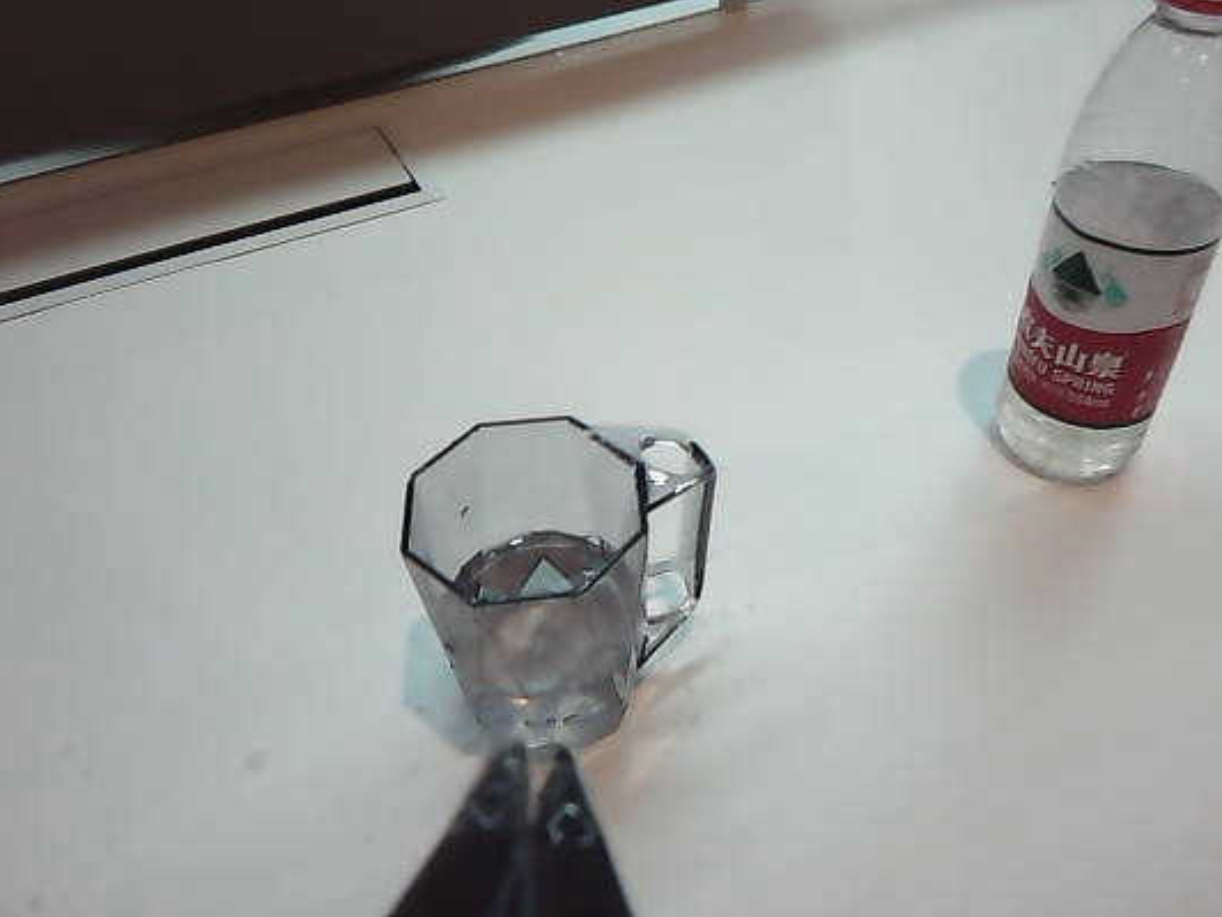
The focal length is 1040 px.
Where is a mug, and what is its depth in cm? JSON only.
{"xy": [552, 532], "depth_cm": 39.2}
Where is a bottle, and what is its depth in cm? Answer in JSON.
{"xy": [1154, 168], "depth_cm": 36.9}
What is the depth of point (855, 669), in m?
0.400
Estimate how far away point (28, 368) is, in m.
0.546
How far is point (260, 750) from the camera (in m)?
0.383
